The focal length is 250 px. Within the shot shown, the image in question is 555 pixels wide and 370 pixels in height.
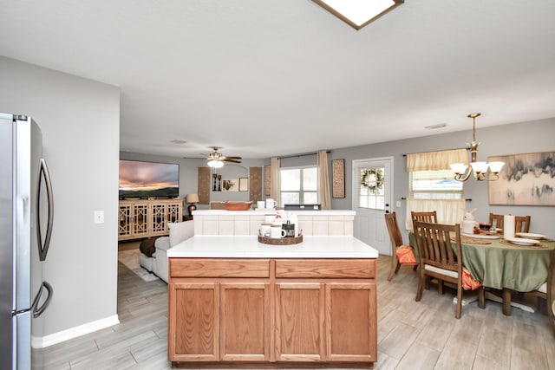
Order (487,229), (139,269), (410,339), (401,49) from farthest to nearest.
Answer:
(139,269) > (487,229) > (410,339) > (401,49)

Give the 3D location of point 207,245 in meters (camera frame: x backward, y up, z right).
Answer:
(-1.88, -0.46, -0.53)

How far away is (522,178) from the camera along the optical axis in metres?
3.65

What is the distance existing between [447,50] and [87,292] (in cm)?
357

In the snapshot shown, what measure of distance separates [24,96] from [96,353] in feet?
6.97

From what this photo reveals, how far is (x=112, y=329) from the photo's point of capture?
2307 millimetres

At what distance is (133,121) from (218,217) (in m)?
2.54

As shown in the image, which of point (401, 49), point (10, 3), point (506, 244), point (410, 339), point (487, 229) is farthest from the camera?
point (487, 229)

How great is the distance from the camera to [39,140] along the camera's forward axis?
154 centimetres

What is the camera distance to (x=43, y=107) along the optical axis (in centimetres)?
206

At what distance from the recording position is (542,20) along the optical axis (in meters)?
1.48

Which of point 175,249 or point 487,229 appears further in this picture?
point 487,229

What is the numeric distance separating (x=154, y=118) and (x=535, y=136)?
5480 mm

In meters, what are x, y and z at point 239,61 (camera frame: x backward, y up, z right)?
(-2.01, 0.99, -0.30)

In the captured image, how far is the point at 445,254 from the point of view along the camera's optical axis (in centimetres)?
271

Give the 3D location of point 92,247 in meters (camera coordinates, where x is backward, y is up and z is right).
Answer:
(-2.27, -0.57, -1.69)

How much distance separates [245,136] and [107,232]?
2983 millimetres

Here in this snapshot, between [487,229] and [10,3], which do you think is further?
[487,229]

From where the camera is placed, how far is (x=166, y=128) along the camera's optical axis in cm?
416

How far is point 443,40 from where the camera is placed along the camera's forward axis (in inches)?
66.5

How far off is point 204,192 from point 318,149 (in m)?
3.92

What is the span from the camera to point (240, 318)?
1723 millimetres

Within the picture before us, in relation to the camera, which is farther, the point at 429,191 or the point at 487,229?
the point at 429,191
